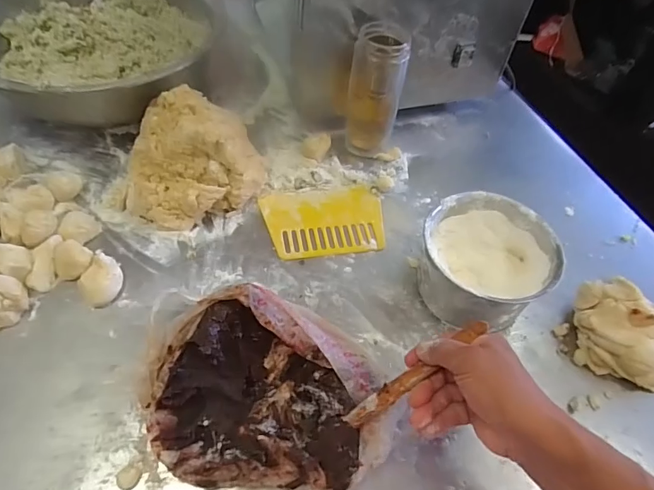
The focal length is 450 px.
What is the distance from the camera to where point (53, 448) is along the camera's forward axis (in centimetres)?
43.3

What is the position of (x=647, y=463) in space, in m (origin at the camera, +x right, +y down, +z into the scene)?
(0.330, 0.225, 0.466)

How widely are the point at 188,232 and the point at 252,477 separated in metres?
0.32

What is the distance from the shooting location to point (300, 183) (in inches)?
25.83

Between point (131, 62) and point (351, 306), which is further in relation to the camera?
point (131, 62)

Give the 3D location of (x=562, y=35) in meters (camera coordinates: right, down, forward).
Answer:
(1.216, -1.082, 2.332)

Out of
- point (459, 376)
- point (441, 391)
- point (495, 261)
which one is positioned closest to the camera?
point (459, 376)

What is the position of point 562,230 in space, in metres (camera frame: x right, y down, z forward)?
(0.352, -0.021, 0.677)

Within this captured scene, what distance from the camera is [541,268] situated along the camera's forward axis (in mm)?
559

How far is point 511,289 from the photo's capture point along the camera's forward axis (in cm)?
53.5

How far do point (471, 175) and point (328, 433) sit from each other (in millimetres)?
523

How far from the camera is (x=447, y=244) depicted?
1.852ft

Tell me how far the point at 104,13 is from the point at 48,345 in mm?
586

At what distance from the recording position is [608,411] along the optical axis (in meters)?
0.49

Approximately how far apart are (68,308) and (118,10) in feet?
1.83

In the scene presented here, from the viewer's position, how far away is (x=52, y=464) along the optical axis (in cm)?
42.4

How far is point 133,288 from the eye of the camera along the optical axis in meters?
0.54

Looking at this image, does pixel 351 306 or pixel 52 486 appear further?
pixel 351 306

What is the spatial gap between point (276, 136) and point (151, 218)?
0.26 metres

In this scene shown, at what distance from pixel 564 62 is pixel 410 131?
199.1 centimetres

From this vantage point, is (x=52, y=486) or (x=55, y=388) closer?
(x=52, y=486)

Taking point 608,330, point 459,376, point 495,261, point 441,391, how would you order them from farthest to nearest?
point 495,261, point 608,330, point 441,391, point 459,376

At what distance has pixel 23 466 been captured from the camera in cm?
42.2
